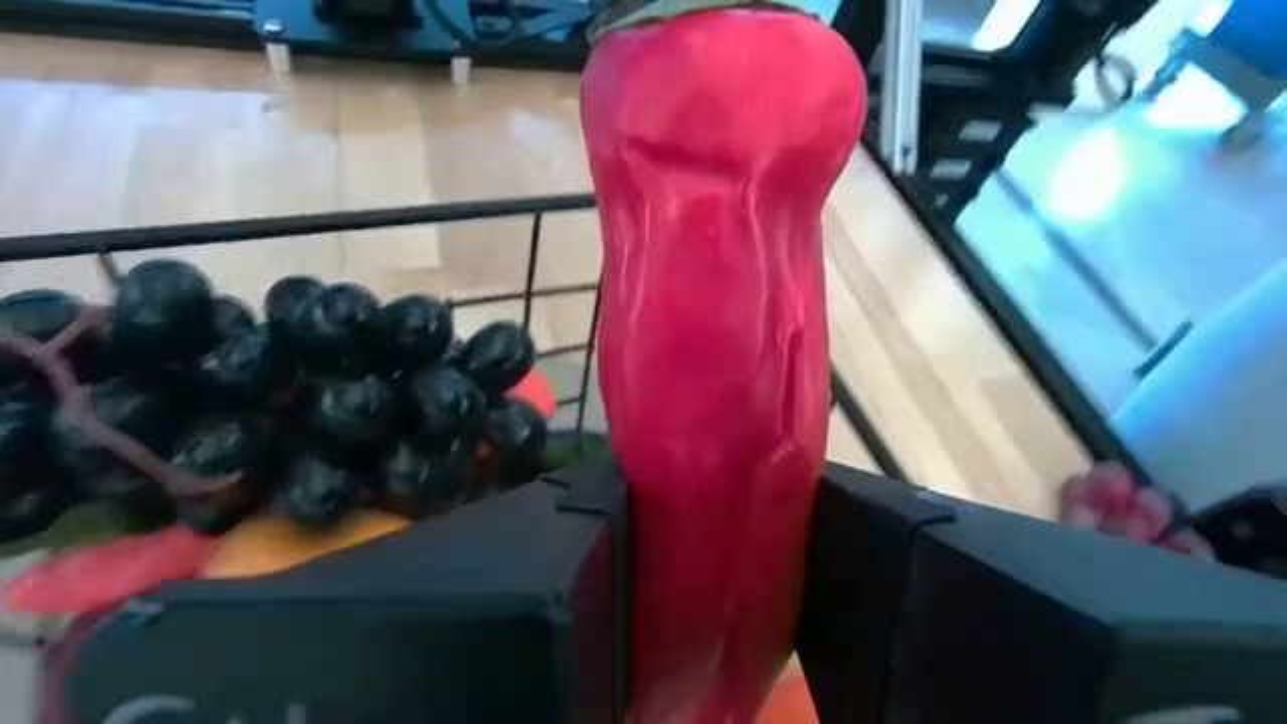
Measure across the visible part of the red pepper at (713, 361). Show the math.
Real size ~ 3.0 cm
Opposite edges: (598, 361), (829, 361)
Size in the image = 829 - 598 = 231 px
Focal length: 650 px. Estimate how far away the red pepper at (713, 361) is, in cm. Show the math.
Distance from the camera = focal length * real size / size in the image = 650 * 3.0 / 231 = 8.4 cm
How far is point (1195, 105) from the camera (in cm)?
227.7
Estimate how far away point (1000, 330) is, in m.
0.425
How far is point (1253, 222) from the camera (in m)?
2.143
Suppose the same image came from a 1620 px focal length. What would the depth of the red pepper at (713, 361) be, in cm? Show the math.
Distance from the camera = focal length * real size / size in the image = 1620 * 3.0 / 231 = 21.0 cm
